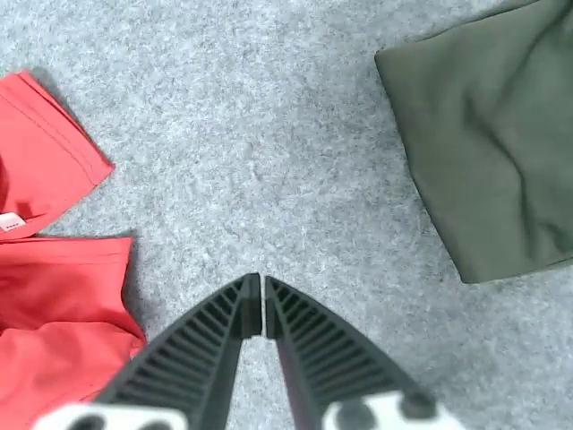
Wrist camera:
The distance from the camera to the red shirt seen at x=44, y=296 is 284 mm.
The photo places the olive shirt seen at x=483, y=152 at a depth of 258 mm.
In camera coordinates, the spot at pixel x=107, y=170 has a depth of 281 mm.
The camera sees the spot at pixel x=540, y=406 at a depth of 255 mm.
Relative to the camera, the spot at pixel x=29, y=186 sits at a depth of 286 mm.
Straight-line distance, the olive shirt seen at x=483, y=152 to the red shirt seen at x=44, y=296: 311 mm.
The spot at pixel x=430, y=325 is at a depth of 262 mm.
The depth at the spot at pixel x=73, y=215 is 288 mm.
